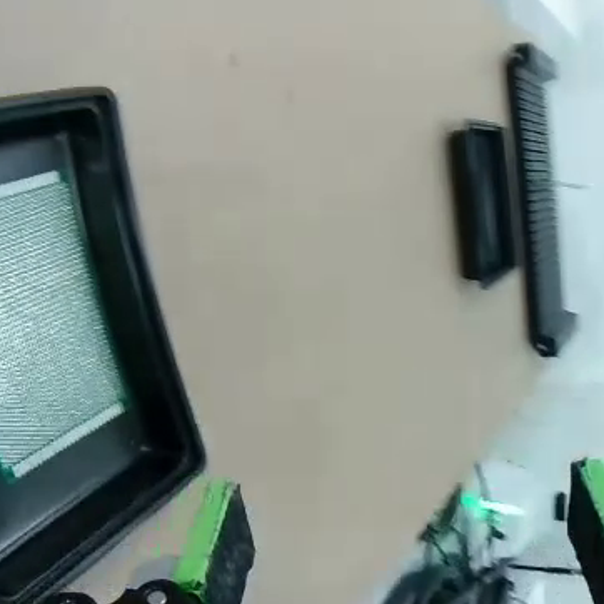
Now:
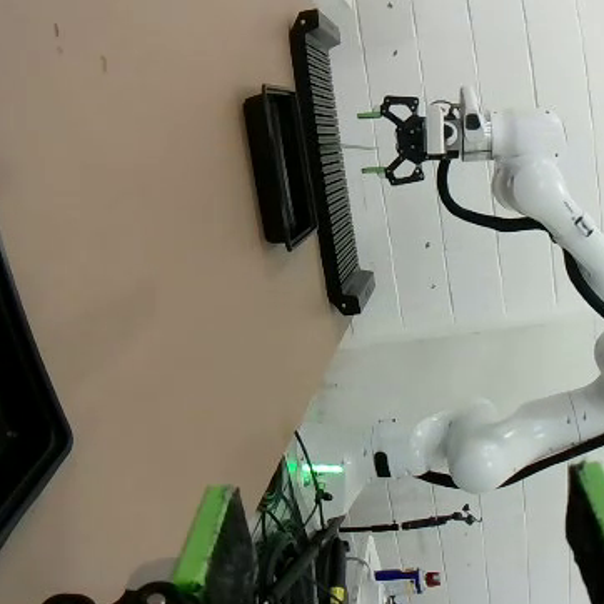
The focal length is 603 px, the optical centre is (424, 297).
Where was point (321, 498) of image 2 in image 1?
[492, 535]
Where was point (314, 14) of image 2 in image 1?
[528, 48]
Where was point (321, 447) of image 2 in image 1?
[502, 485]
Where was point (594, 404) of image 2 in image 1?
out of view
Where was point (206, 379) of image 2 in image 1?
[375, 412]
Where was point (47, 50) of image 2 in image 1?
[223, 80]
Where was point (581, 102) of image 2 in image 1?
out of view
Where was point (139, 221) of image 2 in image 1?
[319, 251]
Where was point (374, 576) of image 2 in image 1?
out of view
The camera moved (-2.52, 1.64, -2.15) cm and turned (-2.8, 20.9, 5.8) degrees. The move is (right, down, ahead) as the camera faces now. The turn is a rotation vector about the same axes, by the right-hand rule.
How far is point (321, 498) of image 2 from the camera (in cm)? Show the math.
In image 1: (492, 535)
Lens distortion: too large to triangulate
Depth by eye ≈ 106.1 cm
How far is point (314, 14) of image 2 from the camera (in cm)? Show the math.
In image 1: (528, 48)
Lens distortion: too large to triangulate
Depth by eye ≈ 83.7 cm
